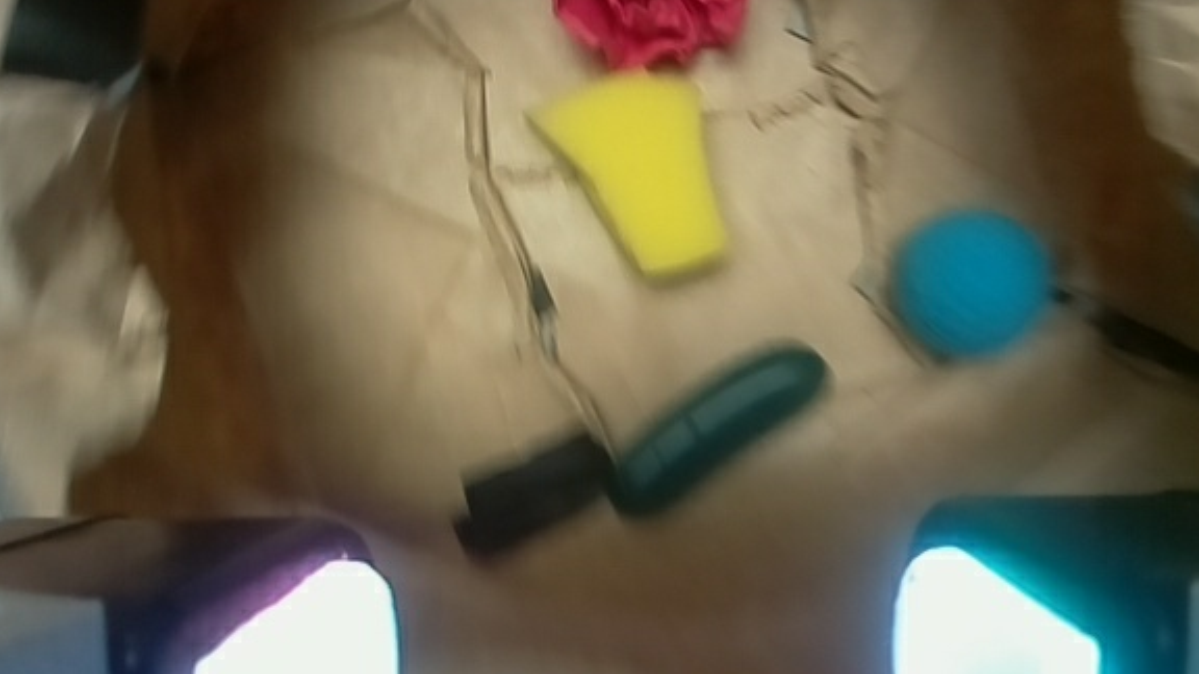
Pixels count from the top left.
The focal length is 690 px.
A ruler laid along the yellow sponge would read about 5.9 cm.
For the yellow sponge, the width is 3.6 cm.
The breadth of the teal-blue ball is about 4.2 cm.
Between the teal-blue ball and the plastic pickle, the one closer to the camera is the teal-blue ball.
Checking the yellow sponge against the bag, the one with less depth is the yellow sponge.
